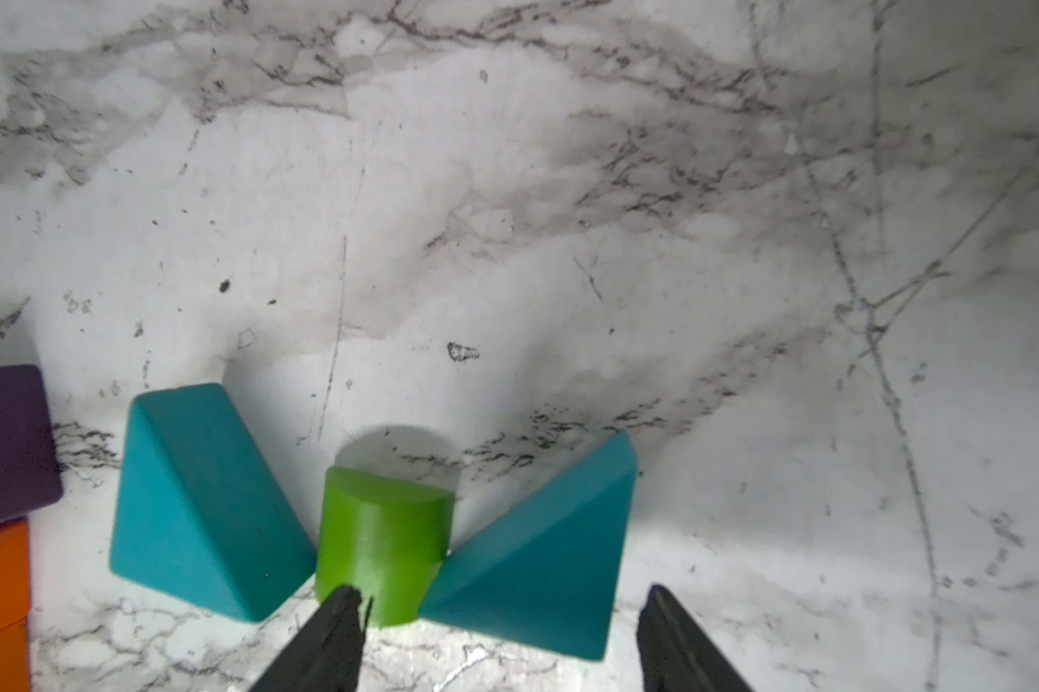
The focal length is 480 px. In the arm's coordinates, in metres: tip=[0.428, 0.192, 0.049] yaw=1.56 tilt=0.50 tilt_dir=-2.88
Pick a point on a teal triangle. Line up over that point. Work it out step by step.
Teal triangle: pixel (208, 540)
Spot straight below the gripper: (512, 611)
Gap right in the picture ≈ -0.072 m
Gap up in the picture ≈ 0.009 m
Picture right, in the arm's axes = (cos(yaw), sin(yaw)) = (cos(1.56), sin(1.56)) = (0.011, 1.000)
Picture up, in the arm's axes = (-sin(yaw), cos(yaw)) = (-1.000, 0.011)
Move = gap right × picture right + gap up × picture up = -0.072 × (0.011, 1.000) + 0.009 × (-1.000, 0.011) = (-0.010, -0.072) m
Goal = tip + move = (0.428, 0.192) + (-0.010, -0.072) = (0.418, 0.120) m
Distance to move = √((-0.010)² + (-0.072)²) = 0.073 m
Lined up before moving (within 0.02 m)? 0.073 ≥ 0.02, so no
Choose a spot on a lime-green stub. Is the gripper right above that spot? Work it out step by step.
Lime-green stub: pixel (384, 519)
Spot straight below the gripper: (512, 611)
Gap right in the picture ≈ -0.033 m
Gap up in the picture ≈ 0.013 m
Picture right, in the arm's axes = (cos(yaw), sin(yaw)) = (cos(1.56), sin(1.56)) = (0.011, 1.000)
Picture up, in the arm's axes = (-sin(yaw), cos(yaw)) = (-1.000, 0.011)
Move = gap right × picture right + gap up × picture up = -0.033 × (0.011, 1.000) + 0.013 × (-1.000, 0.011) = (-0.013, -0.033) m
Goal = tip + move = (0.428, 0.192) + (-0.013, -0.033) = (0.415, 0.159) m
Distance to move = √((-0.013)² + (-0.033)²) = 0.035 m
Lined up (within 0.02 m)? 0.035 ≥ 0.02, so no
